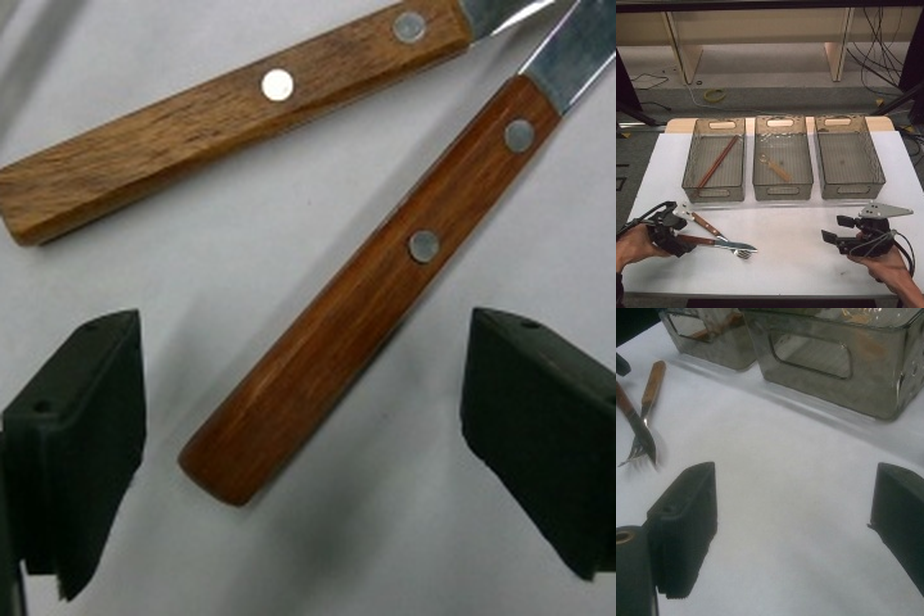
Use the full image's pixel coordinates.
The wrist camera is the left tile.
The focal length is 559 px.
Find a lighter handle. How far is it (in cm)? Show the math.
Position in the image: (232, 116)
Endpoints: (215, 79), (246, 144)
Size in pixels = sqrt((246 - 215)**2 + (144 - 79)**2) = 72 px
True size ~ 1.4 cm
Distance = focal length * true size / size in pixels = 559 * 1.4 / 72 = 10.9 cm
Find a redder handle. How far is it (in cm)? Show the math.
Position in the image: (373, 291)
Endpoints: (204, 489), (548, 100)
Size in pixels = sqrt((548 - 204)**2 + (489 - 100)**2) = 519 px
True size ~ 10.0 cm
Distance = focal length * true size / size in pixels = 559 * 10.0 / 519 = 10.8 cm
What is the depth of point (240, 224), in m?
0.117
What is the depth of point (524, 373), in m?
0.076
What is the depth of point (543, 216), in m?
0.113
